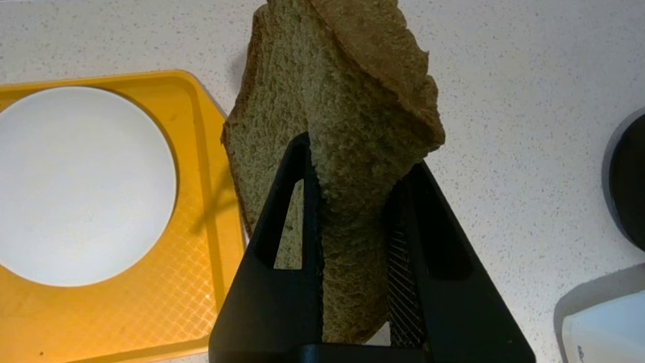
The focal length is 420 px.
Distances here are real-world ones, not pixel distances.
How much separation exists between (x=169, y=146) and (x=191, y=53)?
10.5 centimetres

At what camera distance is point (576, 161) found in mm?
514

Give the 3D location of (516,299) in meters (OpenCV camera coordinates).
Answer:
(0.222, 0.135, 0.493)

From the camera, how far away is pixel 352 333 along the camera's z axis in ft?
0.453

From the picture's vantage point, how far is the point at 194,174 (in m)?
0.449

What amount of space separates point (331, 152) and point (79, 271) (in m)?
0.420

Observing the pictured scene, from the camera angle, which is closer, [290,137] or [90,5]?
[290,137]

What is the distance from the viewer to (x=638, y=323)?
0.438m

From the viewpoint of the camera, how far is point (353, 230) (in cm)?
10.8

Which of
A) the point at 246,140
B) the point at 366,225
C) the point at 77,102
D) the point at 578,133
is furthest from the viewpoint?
the point at 578,133

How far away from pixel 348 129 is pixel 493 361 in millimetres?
50

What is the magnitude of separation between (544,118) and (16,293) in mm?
620

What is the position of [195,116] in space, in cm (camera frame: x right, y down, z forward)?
(-13.7, -7.0, 44.8)

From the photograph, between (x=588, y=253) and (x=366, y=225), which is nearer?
(x=366, y=225)

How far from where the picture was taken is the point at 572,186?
51.2 cm

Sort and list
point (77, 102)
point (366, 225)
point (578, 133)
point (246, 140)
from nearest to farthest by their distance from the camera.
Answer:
point (366, 225) < point (246, 140) < point (77, 102) < point (578, 133)

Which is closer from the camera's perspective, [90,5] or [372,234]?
[372,234]

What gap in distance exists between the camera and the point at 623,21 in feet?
1.726

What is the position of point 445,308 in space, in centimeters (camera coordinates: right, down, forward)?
(2.1, 2.2, 7.5)

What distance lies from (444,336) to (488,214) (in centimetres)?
45.2

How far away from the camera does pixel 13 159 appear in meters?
0.413

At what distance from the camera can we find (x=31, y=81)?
1.402 feet

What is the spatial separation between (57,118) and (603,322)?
607 mm
